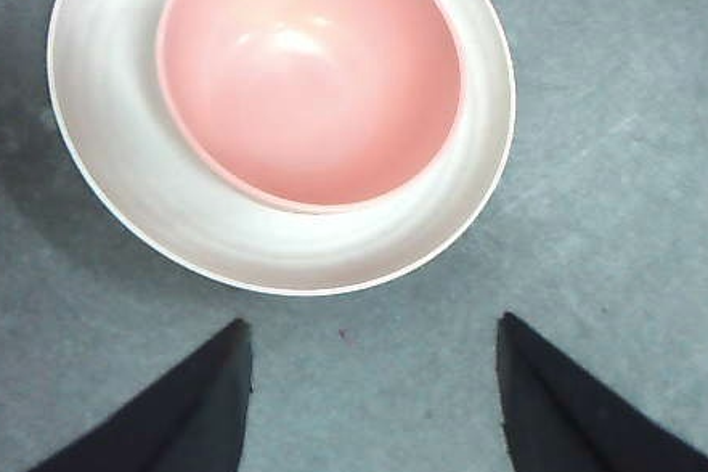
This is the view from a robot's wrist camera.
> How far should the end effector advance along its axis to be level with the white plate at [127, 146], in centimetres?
Looks like 17.1 centimetres.
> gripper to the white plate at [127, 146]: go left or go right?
That's left.
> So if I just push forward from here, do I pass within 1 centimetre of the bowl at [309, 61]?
no
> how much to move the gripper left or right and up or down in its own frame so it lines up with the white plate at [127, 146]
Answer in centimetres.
Move 10.1 centimetres to the left and 2.5 centimetres down.
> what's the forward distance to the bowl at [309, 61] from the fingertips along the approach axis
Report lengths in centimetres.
Around 23.0 centimetres to go.
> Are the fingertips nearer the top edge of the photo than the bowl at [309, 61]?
No.
